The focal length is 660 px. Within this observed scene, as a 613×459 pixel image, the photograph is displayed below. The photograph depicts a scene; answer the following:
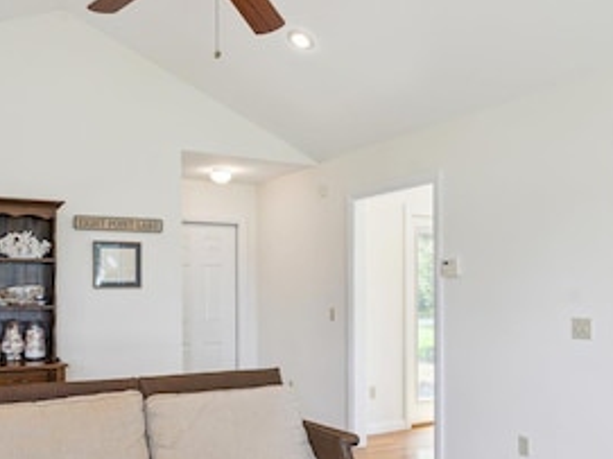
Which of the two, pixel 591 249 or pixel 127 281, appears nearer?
pixel 591 249

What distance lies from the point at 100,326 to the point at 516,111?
3096 millimetres

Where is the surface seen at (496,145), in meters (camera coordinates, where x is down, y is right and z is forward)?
(-0.47, 1.11, 4.07)

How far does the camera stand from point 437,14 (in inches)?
135

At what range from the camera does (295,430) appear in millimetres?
2969

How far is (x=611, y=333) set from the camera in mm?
3368

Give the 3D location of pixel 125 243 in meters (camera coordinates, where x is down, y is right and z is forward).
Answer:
(0.11, -1.35, 4.83)

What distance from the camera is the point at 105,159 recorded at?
15.7ft

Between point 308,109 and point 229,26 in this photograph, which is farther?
point 308,109

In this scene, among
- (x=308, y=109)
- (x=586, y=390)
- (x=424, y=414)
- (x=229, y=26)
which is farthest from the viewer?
(x=424, y=414)

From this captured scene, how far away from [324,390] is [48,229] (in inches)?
101

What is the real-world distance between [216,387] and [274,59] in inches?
88.9

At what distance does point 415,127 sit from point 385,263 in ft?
5.51

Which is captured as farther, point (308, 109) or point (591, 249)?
point (308, 109)

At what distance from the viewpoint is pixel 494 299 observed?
4.02 m

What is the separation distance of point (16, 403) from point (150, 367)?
7.37ft

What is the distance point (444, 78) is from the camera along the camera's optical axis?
13.0 feet

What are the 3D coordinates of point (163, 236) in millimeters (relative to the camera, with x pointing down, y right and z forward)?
(66, -1087, 4963)

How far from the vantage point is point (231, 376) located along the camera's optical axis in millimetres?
3151

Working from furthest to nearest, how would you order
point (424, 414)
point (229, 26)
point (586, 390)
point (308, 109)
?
point (424, 414)
point (308, 109)
point (229, 26)
point (586, 390)

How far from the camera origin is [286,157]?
18.3ft

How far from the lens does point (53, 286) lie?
445 centimetres

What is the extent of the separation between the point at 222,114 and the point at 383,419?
2.98 m
